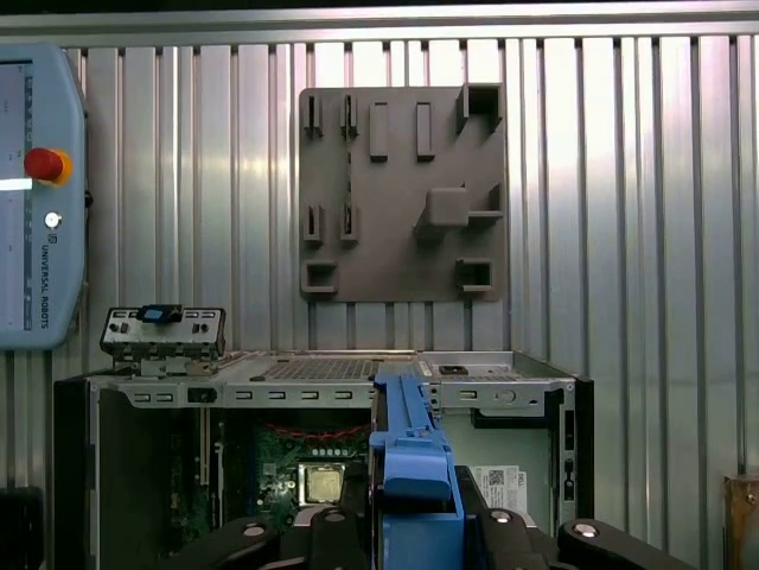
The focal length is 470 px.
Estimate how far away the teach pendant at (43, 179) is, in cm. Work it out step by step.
Real size ≈ 29.2 cm
Opposite edges: (43, 44), (43, 349)
Apparent size = 349 - 44 = 305 px
Distance from the camera = focal length × real size / apparent size = 470 × 29.2 / 305 = 45.0 cm
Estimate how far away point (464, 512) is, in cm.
12.0
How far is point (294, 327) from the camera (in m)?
0.480
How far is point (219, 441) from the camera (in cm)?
40.5
